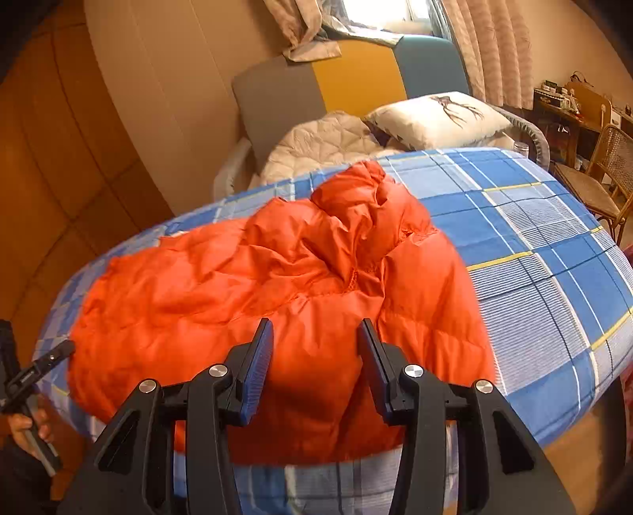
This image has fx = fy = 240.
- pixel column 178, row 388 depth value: 6.9 cm
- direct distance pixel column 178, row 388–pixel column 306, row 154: 86.8 cm
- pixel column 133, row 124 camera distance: 110.6 cm
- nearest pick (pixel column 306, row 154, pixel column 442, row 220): pixel column 442, row 220
